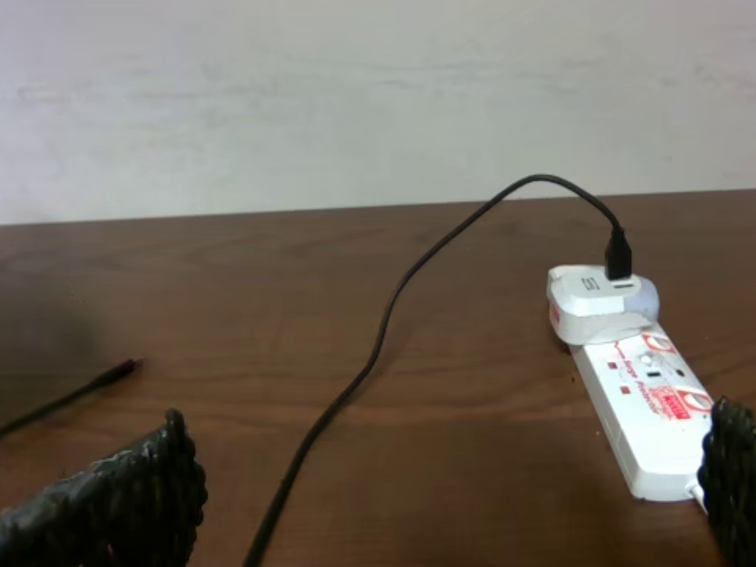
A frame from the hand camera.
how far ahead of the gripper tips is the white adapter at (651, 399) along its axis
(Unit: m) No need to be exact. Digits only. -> 0.17
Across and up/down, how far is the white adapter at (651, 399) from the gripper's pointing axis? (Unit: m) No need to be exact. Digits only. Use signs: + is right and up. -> (+0.12, -0.11)
